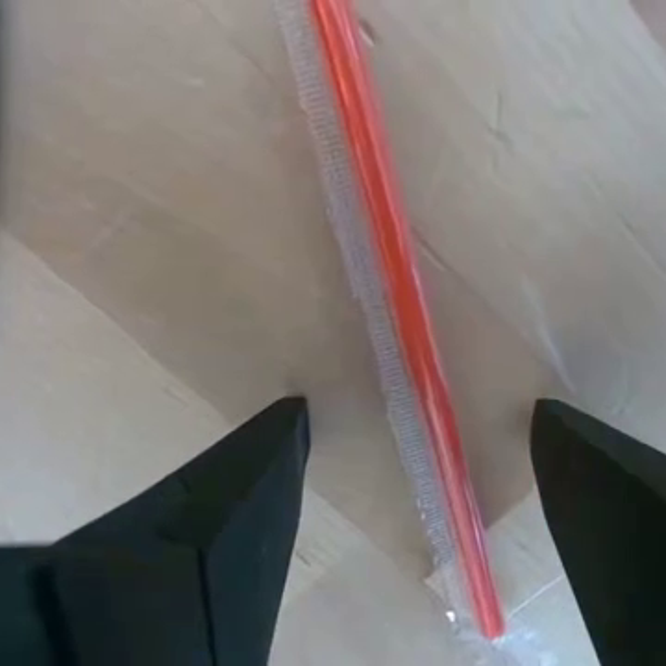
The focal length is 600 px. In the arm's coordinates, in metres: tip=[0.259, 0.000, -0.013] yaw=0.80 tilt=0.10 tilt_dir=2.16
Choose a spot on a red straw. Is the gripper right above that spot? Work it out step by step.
Red straw: pixel (400, 313)
Going straight down, the gripper lands at: (423, 415)
Offset right in the image ≈ -0.005 m
Offset up in the image ≈ 0.019 m
Image right, in the arm's axes = (cos(yaw), sin(yaw)) = (cos(0.80), sin(0.80)) = (0.697, 0.717)
Image up, in the arm's axes = (-sin(yaw), cos(yaw)) = (-0.717, 0.697)
Move = offset right × image right + offset up × image up = -0.005 × (0.697, 0.717) + 0.019 × (-0.717, 0.697) = (-0.017, 0.010) m
Target = tip + move = (0.259, 0.000) + (-0.017, 0.010) = (0.242, 0.010) m
Distance to move = √((-0.017)² + 0.010²) = 0.01972 m
Lined up (within 0.02 m)? 0.01972 < 0.02, so yes
